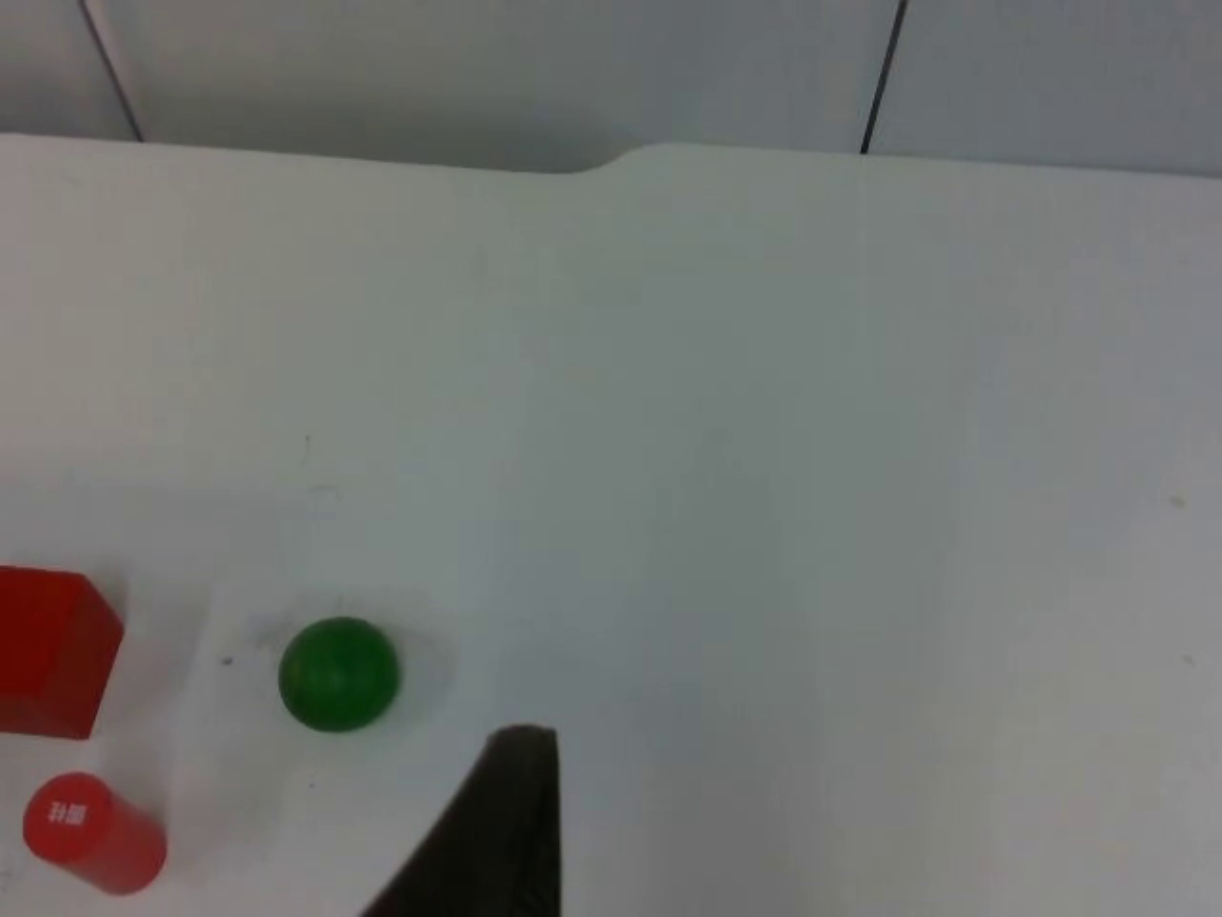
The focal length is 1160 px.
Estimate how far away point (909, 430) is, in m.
0.538
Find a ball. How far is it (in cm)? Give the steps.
Position in the image: (338, 673)
Edges: (277, 674), (401, 674)
Apparent span = 401 - 277 = 124 px
Actual span: about 4.6 cm
Depth = focal length * actual span / apparent span = 1160 * 4.6 / 124 = 43.0 cm
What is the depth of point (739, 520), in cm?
51.1
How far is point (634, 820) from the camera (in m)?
0.442
